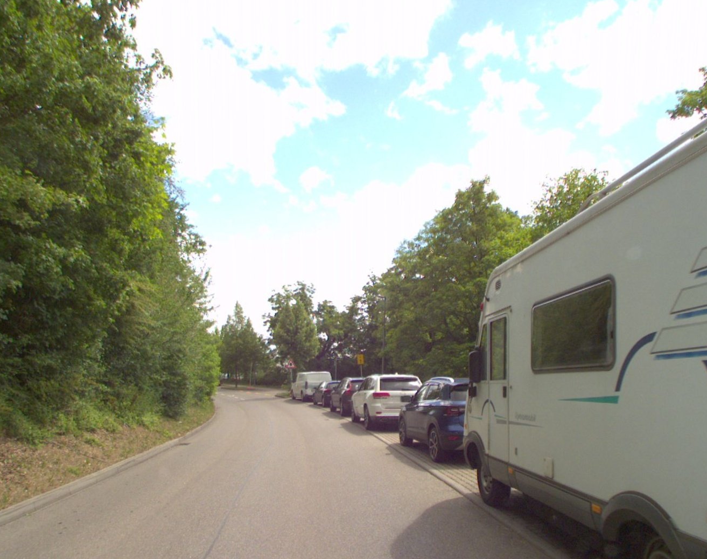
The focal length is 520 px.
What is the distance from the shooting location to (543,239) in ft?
15.2

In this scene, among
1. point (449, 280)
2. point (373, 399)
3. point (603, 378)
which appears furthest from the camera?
point (449, 280)

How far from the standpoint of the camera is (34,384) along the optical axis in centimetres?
916

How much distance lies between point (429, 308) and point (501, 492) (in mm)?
20140

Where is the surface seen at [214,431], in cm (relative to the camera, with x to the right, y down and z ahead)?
(-491, 525, 1751)

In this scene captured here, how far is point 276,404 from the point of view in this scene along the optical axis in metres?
33.5

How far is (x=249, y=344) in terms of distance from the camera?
56866 millimetres

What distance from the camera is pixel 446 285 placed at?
2819cm

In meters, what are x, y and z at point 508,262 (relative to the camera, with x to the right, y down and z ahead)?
(1.53, -0.13, 5.44)

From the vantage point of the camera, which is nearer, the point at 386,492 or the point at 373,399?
the point at 386,492

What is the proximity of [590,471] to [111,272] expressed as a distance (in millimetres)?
11935

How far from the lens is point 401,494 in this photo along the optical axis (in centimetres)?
679

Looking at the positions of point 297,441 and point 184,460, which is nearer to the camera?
point 184,460

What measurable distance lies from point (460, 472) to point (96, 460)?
6.58m

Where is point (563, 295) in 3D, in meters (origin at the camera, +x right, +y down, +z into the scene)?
(1.64, 0.15, 4.25)

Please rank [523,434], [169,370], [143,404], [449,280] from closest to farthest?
[523,434] → [143,404] → [169,370] → [449,280]

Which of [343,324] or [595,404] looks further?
[343,324]

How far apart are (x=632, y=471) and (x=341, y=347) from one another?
57.7 metres

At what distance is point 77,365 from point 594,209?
11.0m

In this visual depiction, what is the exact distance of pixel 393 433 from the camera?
14608 mm

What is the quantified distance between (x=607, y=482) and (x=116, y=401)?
1267 cm

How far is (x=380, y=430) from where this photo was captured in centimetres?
1555

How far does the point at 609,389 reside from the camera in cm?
347
